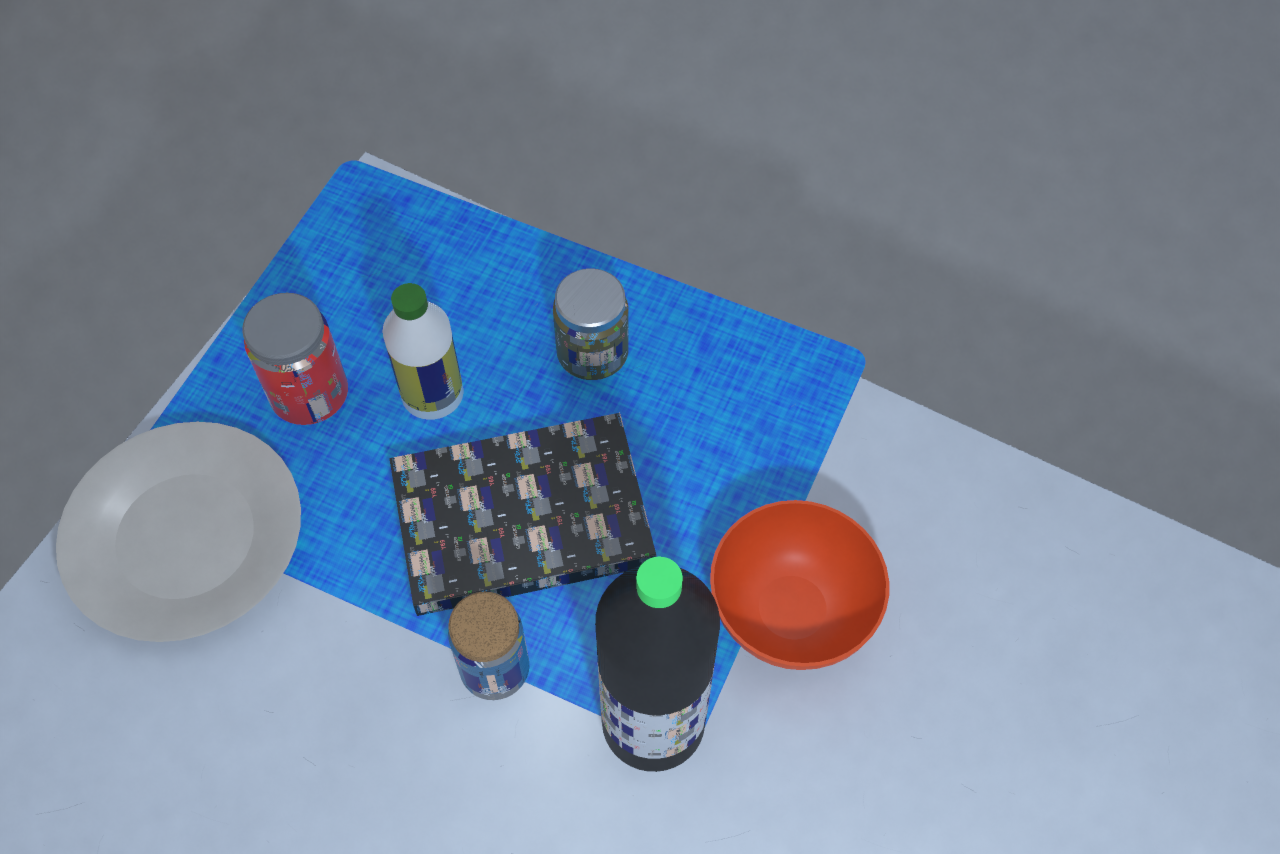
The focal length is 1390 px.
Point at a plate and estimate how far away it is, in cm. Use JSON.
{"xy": [178, 531], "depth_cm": 126.1}
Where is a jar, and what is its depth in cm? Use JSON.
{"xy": [591, 324], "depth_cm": 126.1}
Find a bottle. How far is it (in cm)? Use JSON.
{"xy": [422, 354], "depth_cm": 122.5}
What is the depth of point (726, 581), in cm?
121.4
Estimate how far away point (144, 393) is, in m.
2.059
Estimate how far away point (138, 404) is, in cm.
205.0
